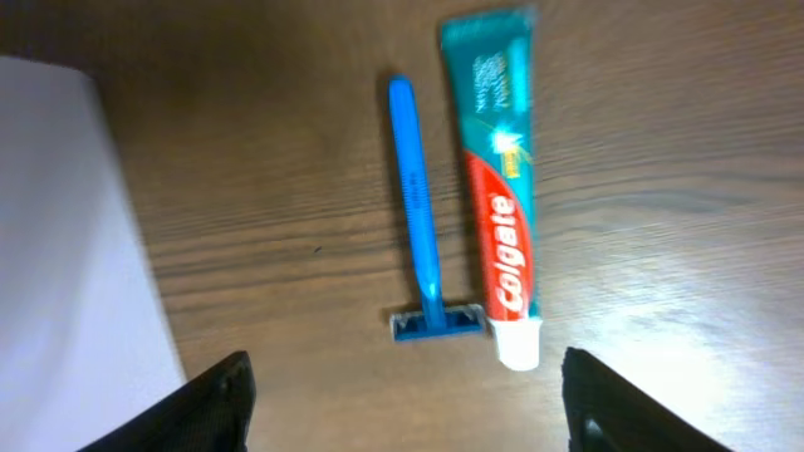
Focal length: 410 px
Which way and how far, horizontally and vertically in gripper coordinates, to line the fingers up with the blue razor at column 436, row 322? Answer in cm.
right: 1.7 cm; down: 4.7 cm

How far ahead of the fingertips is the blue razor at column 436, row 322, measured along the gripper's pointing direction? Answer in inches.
about 3.1 in

